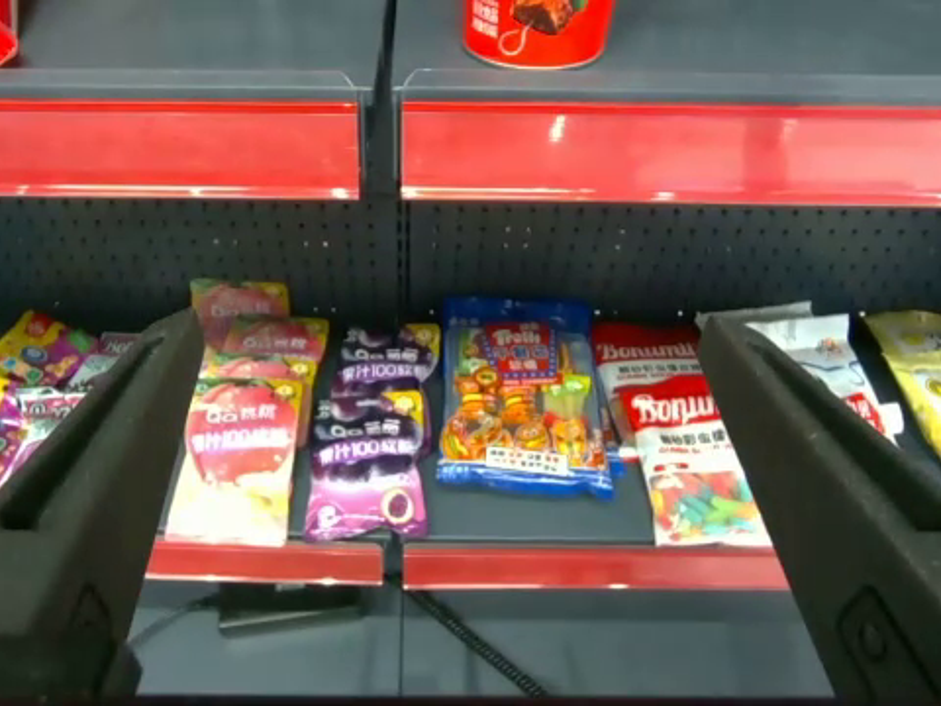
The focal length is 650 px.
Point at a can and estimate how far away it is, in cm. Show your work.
Pixel: (522, 32)
Endpoints: (465, 34), (606, 34)
Span in the image = 606 − 465 = 141 px
Actual span ≈ 6.1 cm
Depth = focal length × actual span ÷ span in the image = 650 × 6.1 ÷ 141 = 28.1 cm
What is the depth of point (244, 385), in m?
0.64
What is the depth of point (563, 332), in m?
0.69
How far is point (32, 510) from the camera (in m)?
0.08
